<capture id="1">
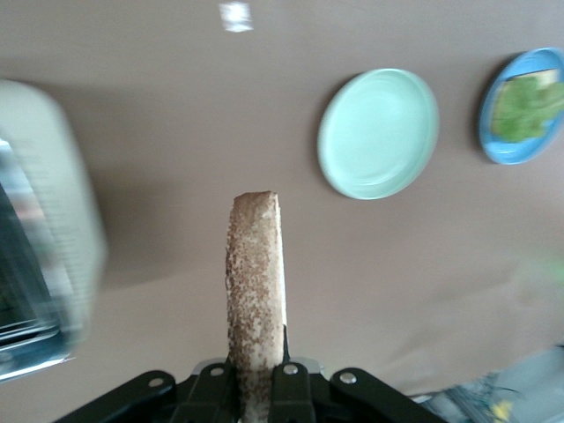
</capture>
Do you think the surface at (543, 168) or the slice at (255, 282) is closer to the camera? the slice at (255, 282)
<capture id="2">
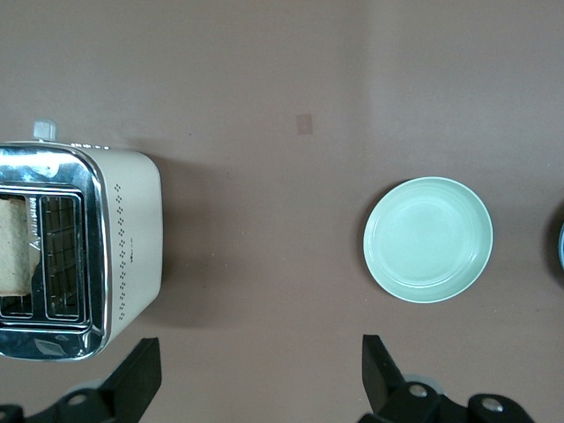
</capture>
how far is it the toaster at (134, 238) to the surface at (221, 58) 0.293 m
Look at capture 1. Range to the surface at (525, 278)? 0.840 m
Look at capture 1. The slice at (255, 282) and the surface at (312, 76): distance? 0.413 m
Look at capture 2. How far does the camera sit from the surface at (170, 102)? 0.522 m
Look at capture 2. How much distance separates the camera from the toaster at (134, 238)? 0.432 m
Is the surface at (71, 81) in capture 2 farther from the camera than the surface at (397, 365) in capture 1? no
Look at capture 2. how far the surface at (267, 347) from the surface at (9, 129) 0.541 m
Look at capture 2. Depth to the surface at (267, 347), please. 0.577 m
